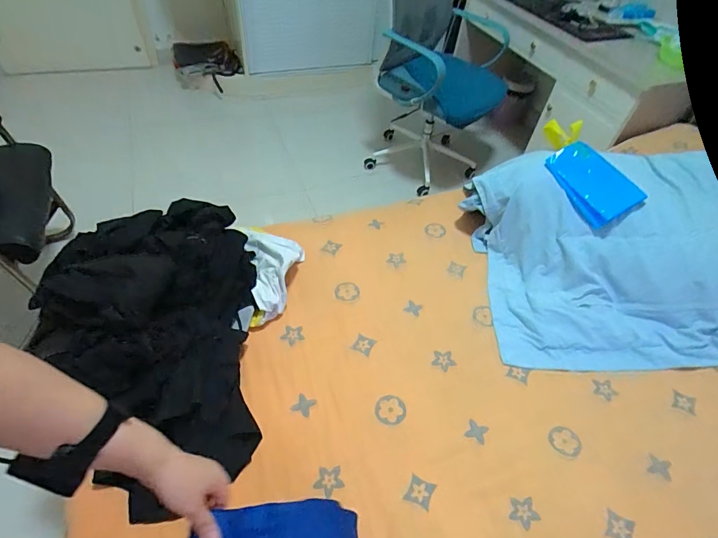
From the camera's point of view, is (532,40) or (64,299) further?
(532,40)

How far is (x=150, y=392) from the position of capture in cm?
64.5

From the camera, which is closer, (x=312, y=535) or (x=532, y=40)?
(x=312, y=535)

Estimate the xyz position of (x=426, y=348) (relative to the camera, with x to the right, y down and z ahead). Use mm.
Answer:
(143, 168, 843)

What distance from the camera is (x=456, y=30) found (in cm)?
196.7

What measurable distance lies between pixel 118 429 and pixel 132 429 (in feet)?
0.044

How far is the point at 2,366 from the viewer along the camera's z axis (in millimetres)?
351

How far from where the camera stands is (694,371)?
2.789ft

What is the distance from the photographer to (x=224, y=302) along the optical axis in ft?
2.655

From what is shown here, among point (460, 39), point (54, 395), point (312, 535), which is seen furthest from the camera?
point (460, 39)

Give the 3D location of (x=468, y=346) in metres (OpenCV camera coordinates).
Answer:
(0.236, 0.167, 0.855)

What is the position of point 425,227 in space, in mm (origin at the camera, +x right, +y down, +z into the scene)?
(183, -113, 1090)

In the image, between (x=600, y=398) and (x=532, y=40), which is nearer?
(x=600, y=398)

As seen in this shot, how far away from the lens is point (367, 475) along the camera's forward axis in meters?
0.679

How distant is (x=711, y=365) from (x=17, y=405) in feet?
3.919

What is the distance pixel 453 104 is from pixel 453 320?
3.590 ft

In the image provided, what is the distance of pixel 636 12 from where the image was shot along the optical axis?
5.206 feet

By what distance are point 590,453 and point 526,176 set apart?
61.4 cm

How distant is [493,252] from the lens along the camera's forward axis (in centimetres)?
102.3

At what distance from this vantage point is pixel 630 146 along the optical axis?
1380 millimetres

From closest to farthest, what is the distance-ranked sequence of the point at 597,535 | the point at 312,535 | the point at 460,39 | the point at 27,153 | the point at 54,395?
the point at 54,395, the point at 312,535, the point at 597,535, the point at 27,153, the point at 460,39

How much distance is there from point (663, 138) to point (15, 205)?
2.067m

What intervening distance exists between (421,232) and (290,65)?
167.2cm
